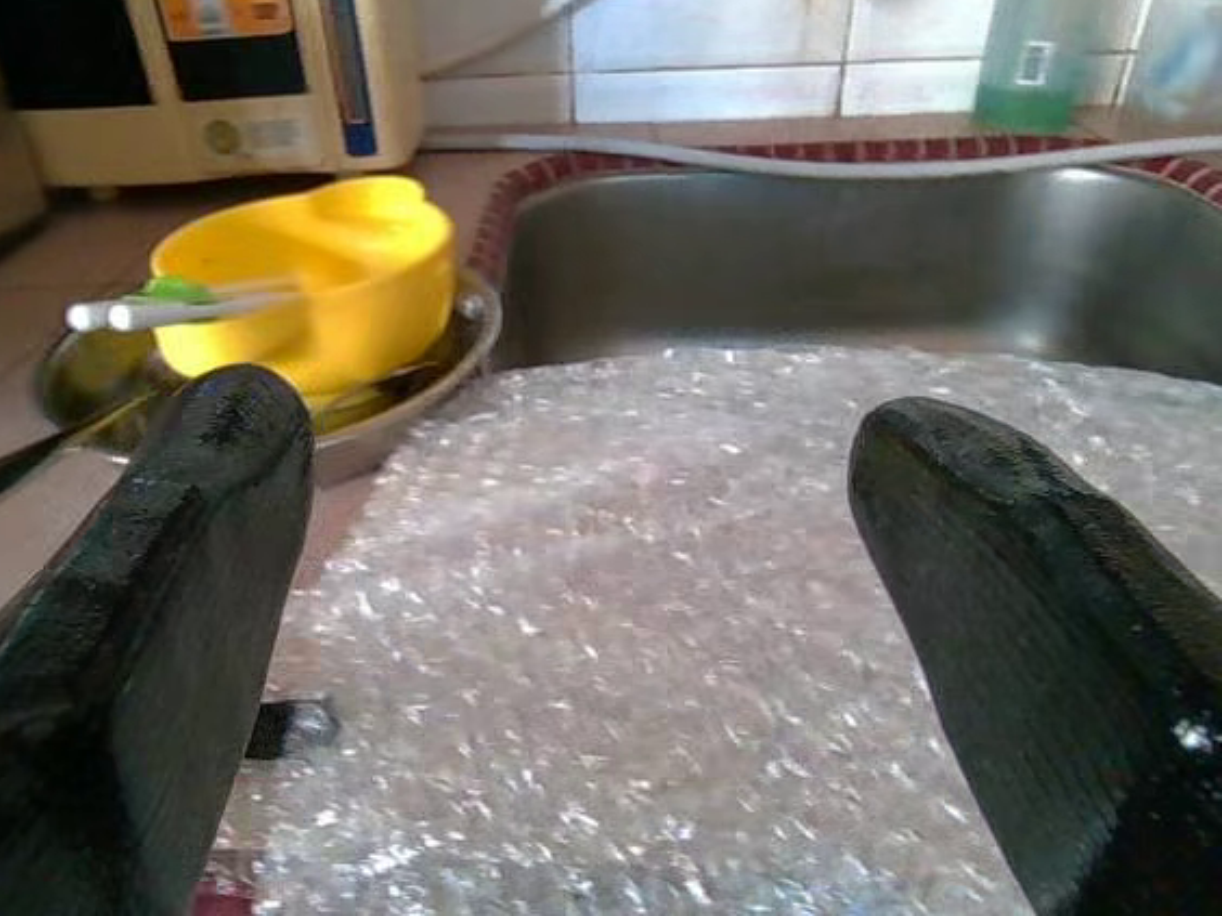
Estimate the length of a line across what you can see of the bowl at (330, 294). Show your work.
Physical size ≈ 10.6 cm
Opposite edges: (157, 334), (453, 266)
Size in the image = sqrt((453 - 157)^2 + (334 - 266)^2) = 304 px
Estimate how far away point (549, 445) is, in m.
0.256
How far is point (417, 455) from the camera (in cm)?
26.2
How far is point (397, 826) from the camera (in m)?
0.170
